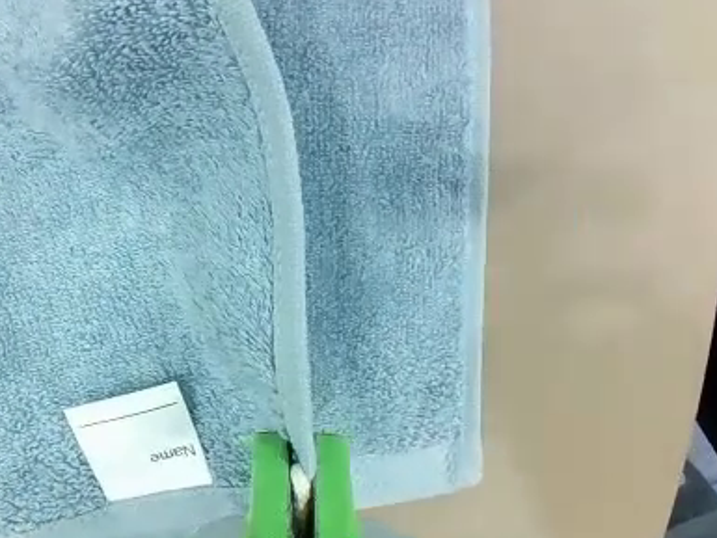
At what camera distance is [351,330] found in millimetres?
194

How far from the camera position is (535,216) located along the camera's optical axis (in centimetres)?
20.2

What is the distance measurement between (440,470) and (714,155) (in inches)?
5.76

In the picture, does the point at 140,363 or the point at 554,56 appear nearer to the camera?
the point at 140,363

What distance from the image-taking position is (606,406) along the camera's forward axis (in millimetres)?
229

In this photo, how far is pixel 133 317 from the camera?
17.1cm

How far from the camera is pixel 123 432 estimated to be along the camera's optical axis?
17.0 cm

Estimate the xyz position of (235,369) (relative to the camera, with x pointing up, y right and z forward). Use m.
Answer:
(-0.027, -0.032, 0.176)

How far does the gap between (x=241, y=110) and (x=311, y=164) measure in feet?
0.079

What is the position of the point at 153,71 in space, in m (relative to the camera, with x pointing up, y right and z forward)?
(0.048, -0.048, 0.153)

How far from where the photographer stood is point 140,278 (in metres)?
0.171

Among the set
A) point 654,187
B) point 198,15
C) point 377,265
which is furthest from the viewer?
point 654,187

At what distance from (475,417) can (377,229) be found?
72 millimetres

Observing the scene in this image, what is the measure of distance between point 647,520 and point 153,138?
9.42 inches

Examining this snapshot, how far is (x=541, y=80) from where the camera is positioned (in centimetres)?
19.2

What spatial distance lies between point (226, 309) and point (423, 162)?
2.68 inches

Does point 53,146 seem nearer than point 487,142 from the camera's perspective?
Yes

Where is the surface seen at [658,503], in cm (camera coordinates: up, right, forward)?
(-9.5, 12.8, 25.3)

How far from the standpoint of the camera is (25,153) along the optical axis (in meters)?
0.157

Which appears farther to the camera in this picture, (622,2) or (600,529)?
(600,529)

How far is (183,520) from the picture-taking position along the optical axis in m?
0.177

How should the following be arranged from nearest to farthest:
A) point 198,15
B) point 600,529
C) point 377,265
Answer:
point 198,15 < point 377,265 < point 600,529

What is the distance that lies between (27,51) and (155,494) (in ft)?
0.403
